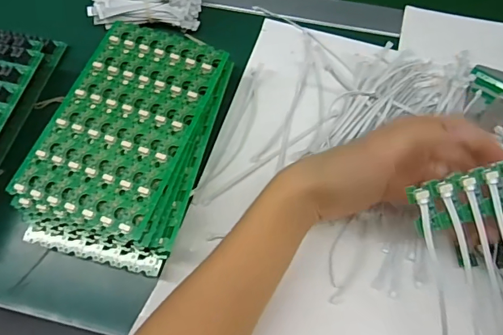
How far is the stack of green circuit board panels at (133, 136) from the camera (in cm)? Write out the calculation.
Opposite edges: (156, 28), (80, 258)
True size ≈ 22.2 cm
Apparent size = √((156 - 80)² + (258 - 28)²) = 242 px
Focal length ≈ 430 px
Distance from the camera = focal length × true size / apparent size = 430 × 22.2 / 242 = 39.4 cm
